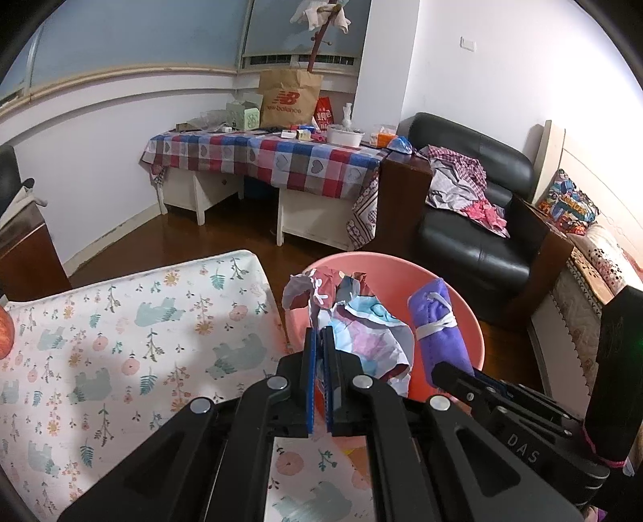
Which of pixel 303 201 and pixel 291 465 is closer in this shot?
pixel 291 465

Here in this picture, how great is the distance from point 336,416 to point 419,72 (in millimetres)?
1642

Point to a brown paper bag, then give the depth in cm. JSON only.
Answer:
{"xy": [289, 96], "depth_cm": 105.8}

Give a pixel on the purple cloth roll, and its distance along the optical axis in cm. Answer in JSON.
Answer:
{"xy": [438, 321], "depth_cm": 17.5}

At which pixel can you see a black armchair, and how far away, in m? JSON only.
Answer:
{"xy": [469, 245], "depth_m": 0.808}

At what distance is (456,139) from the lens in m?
1.02

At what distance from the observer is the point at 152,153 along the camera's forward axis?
1.07 meters

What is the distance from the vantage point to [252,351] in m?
0.23

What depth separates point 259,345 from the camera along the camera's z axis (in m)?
0.23

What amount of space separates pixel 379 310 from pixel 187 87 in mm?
1735

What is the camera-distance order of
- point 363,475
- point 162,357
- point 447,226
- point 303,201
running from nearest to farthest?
point 363,475 → point 162,357 → point 447,226 → point 303,201

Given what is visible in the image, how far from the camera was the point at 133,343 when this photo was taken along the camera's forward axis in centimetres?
20.7

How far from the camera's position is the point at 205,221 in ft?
4.45

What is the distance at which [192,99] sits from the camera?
46.89 inches

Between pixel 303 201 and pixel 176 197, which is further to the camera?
pixel 176 197

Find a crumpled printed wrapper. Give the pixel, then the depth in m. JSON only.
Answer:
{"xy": [361, 321], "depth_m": 0.143}

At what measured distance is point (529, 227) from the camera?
2.550 feet

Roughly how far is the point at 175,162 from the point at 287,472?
4.672ft

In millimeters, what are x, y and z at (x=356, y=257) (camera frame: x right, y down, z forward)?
(49, -20, 323)

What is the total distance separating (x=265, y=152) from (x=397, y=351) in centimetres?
99.2

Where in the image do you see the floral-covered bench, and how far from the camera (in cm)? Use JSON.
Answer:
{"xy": [120, 341], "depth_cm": 20.3}

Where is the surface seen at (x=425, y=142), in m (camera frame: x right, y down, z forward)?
(0.547, -0.672, 1.067)

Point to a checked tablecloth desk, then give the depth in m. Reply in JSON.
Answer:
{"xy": [281, 157], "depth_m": 0.914}
